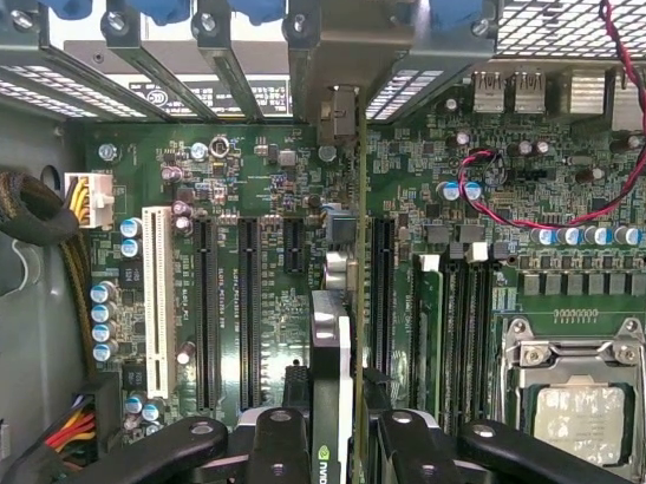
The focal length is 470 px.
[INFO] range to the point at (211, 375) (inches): 8.6
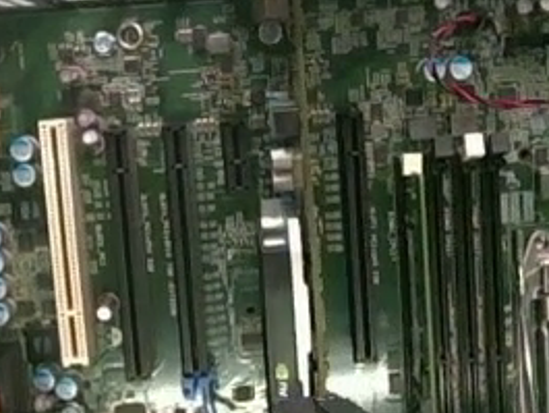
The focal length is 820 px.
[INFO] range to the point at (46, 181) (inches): 10.9
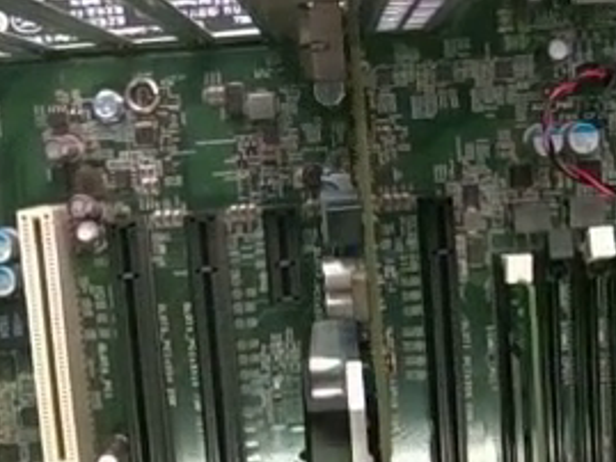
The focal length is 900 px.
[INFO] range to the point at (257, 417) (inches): 9.8
